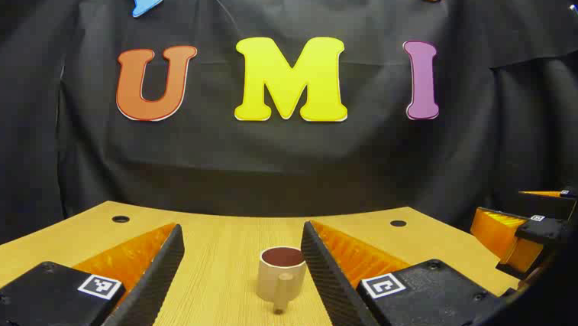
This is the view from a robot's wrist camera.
closest between the cup at (282, 276) and the spot at pixel (266, 235) - The cup at (282, 276)
the spot at pixel (276, 8) camera range - 647mm
the spot at pixel (101, 16) depth value - 533mm
closer one (the spot at pixel (361, 100), the spot at pixel (398, 249)) - The spot at pixel (398, 249)
depth to the spot at pixel (311, 46) - 670mm
measured depth of the spot at pixel (235, 210) - 713mm
